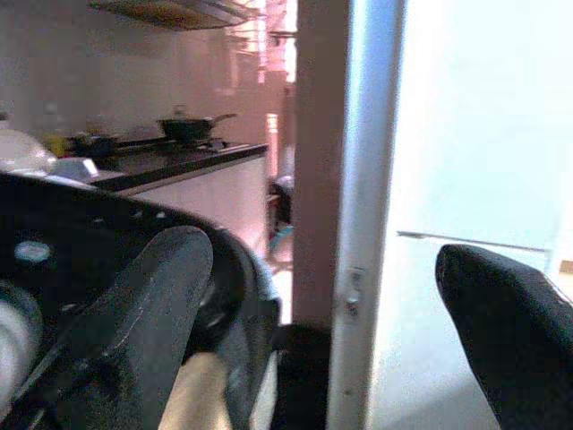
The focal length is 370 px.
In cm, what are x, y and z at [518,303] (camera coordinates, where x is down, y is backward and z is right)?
(1.7, -6.8, 4.3)

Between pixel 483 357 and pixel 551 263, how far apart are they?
291 millimetres

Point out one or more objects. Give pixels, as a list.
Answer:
- dark kitchen counter [178, 162]
- pan [187, 127]

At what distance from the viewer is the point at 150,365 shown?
0.07m

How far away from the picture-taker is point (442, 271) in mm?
101

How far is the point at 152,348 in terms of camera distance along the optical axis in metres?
0.07

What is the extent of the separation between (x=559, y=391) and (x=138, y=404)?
0.07m

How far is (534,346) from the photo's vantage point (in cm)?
6.3

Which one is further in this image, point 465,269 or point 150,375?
point 465,269

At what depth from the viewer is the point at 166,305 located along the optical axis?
7.3cm

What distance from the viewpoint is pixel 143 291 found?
2.61 inches

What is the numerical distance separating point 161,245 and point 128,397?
0.108 ft

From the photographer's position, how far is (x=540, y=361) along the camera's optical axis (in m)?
0.06

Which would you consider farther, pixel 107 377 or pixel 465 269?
pixel 465 269

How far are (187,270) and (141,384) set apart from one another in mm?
28

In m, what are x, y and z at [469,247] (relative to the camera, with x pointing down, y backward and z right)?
(0.008, -0.092, 0.045)

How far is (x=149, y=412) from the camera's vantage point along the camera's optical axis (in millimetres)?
68
